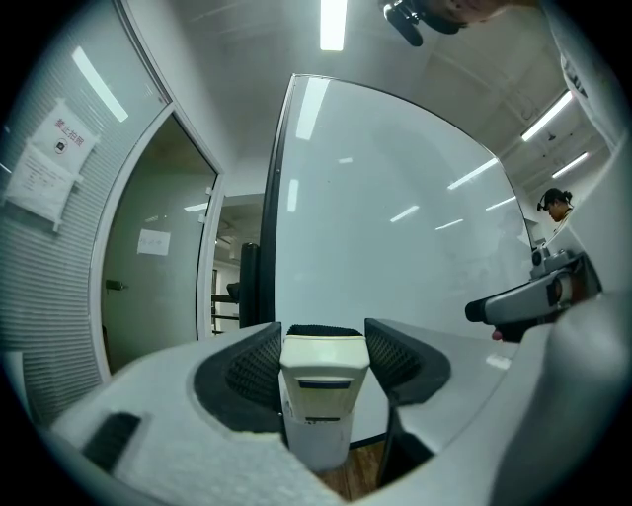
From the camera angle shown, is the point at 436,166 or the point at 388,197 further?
the point at 436,166

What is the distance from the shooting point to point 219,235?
3.276m

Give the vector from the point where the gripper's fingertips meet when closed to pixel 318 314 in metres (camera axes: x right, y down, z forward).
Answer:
(-0.008, 0.021, 0.059)

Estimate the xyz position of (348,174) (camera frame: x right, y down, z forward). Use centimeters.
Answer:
(4.7, -12.4, 21.8)

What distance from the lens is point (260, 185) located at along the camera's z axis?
1.520 metres

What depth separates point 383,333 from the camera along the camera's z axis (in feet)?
0.228

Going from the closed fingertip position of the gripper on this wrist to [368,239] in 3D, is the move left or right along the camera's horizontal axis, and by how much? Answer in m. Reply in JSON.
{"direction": "right", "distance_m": 0.061}

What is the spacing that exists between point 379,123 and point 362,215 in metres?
0.270

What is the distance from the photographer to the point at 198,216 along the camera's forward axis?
1.210m

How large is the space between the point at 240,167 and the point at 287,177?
1.875m

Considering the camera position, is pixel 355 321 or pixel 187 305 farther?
pixel 187 305

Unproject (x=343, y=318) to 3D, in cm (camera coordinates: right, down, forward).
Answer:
(3.0, 8.1, 17.2)

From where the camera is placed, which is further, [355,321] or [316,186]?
[316,186]

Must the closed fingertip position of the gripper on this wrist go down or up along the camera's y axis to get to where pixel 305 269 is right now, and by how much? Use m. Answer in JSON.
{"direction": "up", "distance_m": 0.033}

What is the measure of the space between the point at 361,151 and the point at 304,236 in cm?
19.5

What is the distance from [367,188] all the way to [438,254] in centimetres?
16.4

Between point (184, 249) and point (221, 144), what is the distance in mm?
1167

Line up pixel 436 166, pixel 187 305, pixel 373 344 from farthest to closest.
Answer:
1. pixel 187 305
2. pixel 436 166
3. pixel 373 344

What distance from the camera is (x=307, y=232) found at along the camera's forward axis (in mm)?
189

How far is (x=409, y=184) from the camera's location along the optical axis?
23.5 cm

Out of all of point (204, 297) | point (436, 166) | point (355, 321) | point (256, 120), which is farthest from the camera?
point (256, 120)

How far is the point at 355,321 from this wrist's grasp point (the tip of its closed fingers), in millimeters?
81

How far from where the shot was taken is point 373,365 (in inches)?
2.92

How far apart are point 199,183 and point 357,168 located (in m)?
1.640

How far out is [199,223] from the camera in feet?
4.037

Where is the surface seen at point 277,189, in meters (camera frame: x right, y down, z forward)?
(-0.057, -0.089, 0.195)

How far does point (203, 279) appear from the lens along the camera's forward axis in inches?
47.53
